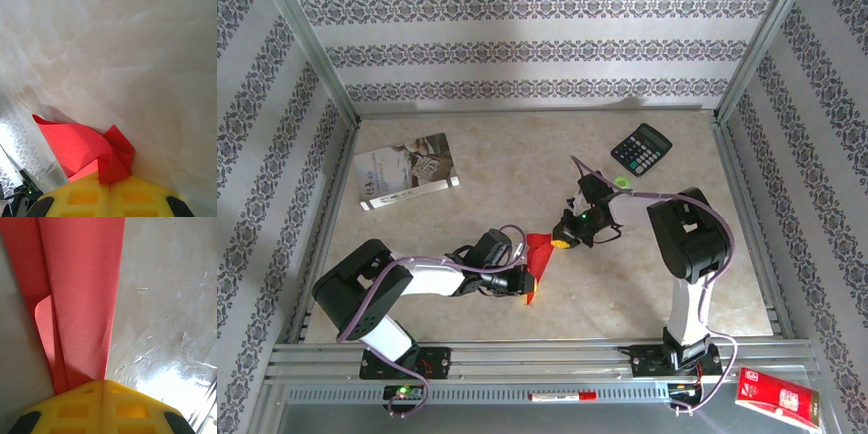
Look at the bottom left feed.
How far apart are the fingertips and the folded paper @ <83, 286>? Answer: 5 centimetres
